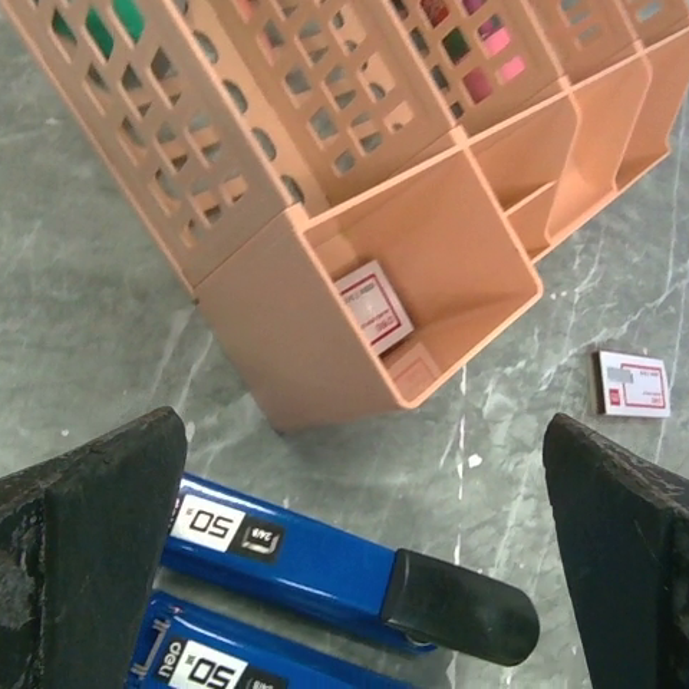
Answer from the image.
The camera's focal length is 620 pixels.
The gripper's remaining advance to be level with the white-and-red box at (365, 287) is 11 cm.
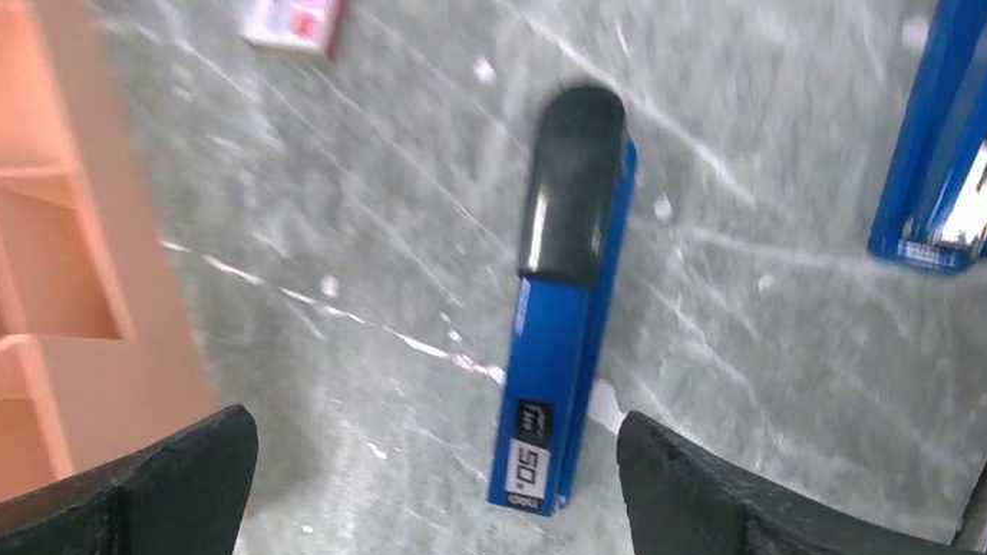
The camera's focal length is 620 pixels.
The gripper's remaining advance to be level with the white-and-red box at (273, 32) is 20 cm.
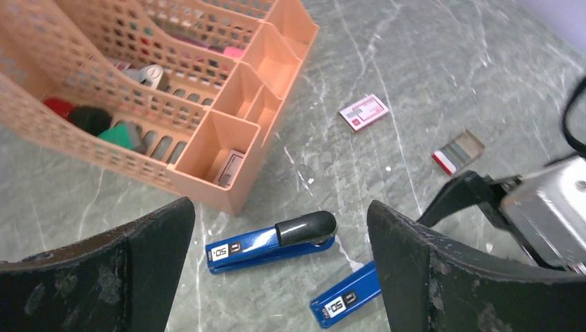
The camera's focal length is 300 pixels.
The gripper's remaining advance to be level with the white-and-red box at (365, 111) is 27 cm.
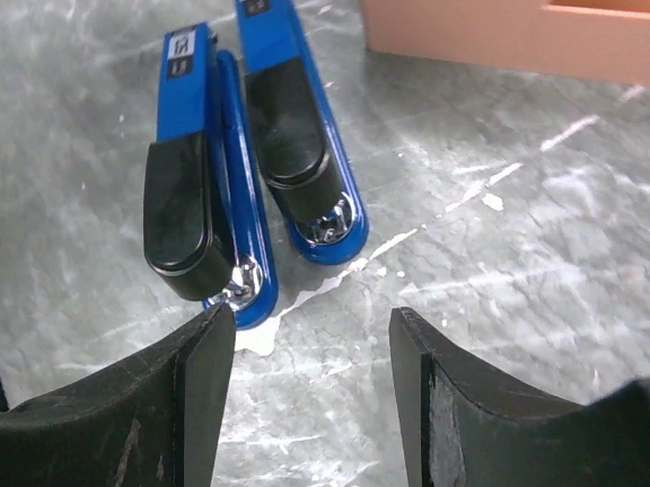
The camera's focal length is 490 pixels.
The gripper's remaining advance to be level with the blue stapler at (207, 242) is 4 cm.
